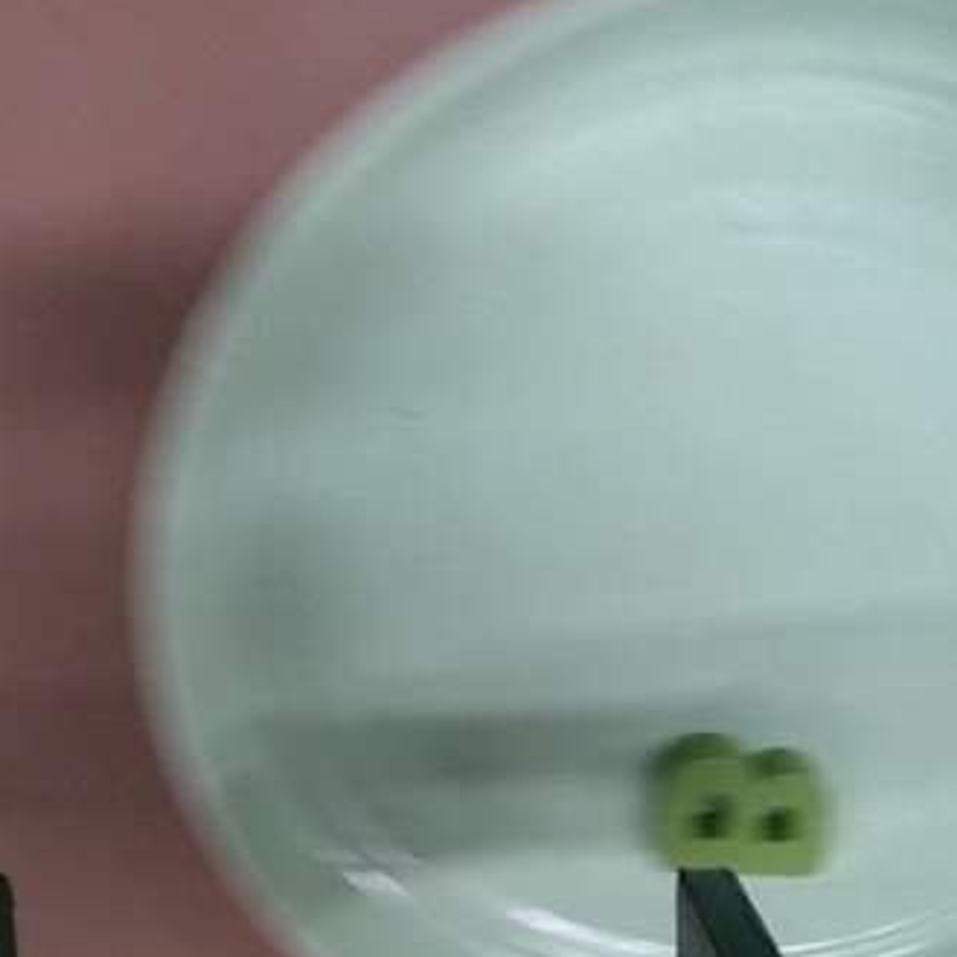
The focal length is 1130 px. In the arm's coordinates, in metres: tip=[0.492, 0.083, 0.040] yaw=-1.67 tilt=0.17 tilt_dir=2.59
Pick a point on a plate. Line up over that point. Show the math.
Plate: pixel (804, 347)
Going straight down, the gripper lands at: (373, 756)
Offset right in the picture ≈ 0.071 m
Offset up in the picture ≈ 0.072 m
Picture right, in the arm's axes = (cos(yaw), sin(yaw)) = (cos(-1.67), sin(-1.67)) = (-0.099, -0.995)
Picture up, in the arm's axes = (-sin(yaw), cos(yaw)) = (0.995, -0.099)
Move = offset right · picture right + offset up · picture up = 0.071 · (-0.099, -0.995) + 0.072 · (0.995, -0.099) = (0.065, -0.078) m
Target = tip + move = (0.492, 0.083) + (0.065, -0.078) = (0.557, 0.005) m
Distance to move = √(0.065² + (-0.078)²) = 0.102 m
Lined up to begin with (within 0.02 m)? 0.102 ≥ 0.02, so no
